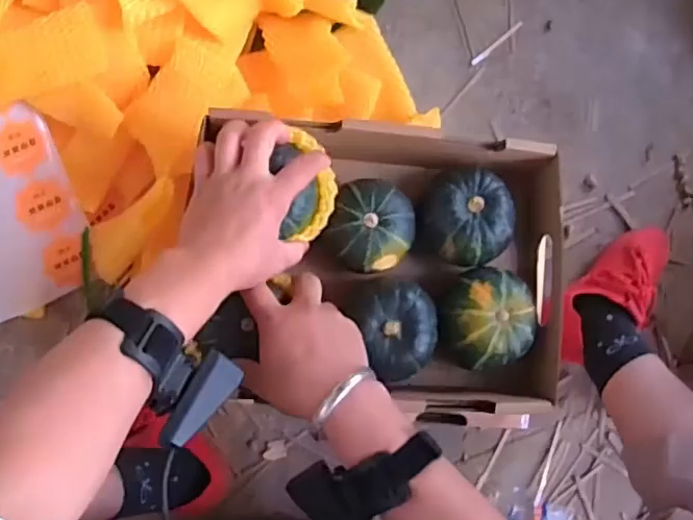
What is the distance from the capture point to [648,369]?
0.566 m

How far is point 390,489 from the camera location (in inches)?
14.83

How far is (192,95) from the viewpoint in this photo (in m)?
0.564

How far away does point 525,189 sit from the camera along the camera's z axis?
560mm

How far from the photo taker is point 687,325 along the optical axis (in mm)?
759

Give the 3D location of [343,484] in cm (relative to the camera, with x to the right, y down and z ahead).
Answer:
(0.3, 14.6, 39.9)

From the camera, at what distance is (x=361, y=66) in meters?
0.636

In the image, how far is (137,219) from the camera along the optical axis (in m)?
0.578

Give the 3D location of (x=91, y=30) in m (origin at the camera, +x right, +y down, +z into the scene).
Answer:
(-0.229, -0.208, 0.521)

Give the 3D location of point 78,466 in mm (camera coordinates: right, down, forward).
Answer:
(-143, 119, 322)

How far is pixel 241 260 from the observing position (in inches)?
17.04

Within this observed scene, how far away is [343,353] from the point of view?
0.438 meters
